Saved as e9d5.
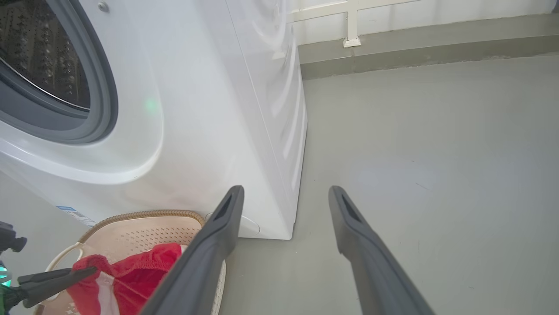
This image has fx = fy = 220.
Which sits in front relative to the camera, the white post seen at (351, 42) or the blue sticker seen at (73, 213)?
the blue sticker
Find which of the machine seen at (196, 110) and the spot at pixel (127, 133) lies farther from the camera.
the spot at pixel (127, 133)
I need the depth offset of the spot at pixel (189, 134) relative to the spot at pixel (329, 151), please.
-33.1 centimetres
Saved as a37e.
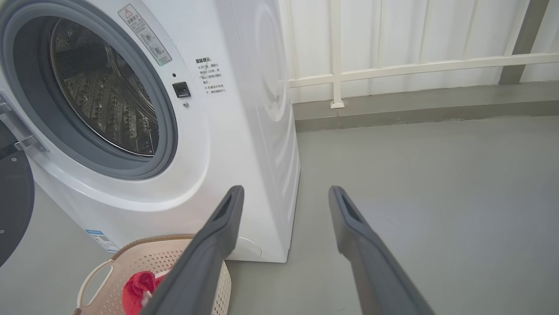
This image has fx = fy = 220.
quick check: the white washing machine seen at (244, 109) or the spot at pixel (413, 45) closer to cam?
the white washing machine seen at (244, 109)
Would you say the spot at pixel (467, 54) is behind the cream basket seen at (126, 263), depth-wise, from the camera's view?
yes
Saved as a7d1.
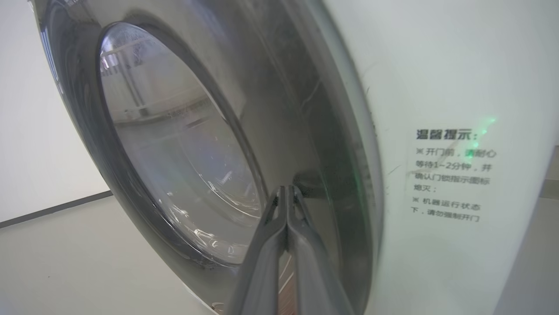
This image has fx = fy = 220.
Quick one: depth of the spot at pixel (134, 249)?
79.0 centimetres
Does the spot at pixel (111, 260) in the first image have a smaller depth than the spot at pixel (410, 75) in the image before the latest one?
yes
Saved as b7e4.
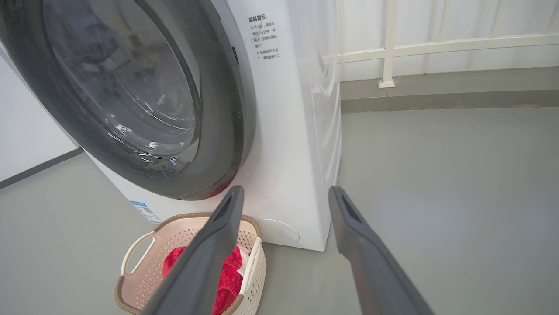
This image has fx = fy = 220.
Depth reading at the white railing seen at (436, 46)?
82.1 centimetres
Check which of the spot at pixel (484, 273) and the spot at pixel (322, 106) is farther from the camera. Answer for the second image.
the spot at pixel (322, 106)
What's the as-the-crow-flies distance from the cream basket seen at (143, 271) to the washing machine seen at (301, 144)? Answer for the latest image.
43.3 centimetres
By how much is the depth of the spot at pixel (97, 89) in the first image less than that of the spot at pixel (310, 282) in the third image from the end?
24.0 centimetres
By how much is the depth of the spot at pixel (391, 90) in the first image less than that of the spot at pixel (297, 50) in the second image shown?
24.3 centimetres
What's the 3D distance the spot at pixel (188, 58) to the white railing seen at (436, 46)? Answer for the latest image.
97.8 centimetres
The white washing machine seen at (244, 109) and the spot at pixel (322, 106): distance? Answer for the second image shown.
81.8 centimetres
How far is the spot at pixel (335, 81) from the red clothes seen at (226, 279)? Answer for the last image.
47.9 centimetres
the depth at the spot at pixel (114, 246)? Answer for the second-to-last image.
82.0 centimetres
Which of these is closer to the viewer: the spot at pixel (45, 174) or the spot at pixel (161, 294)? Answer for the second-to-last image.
the spot at pixel (161, 294)
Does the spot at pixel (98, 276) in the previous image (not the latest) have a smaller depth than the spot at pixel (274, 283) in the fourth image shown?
no
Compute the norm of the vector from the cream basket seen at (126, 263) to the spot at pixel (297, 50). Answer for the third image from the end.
96.5 centimetres
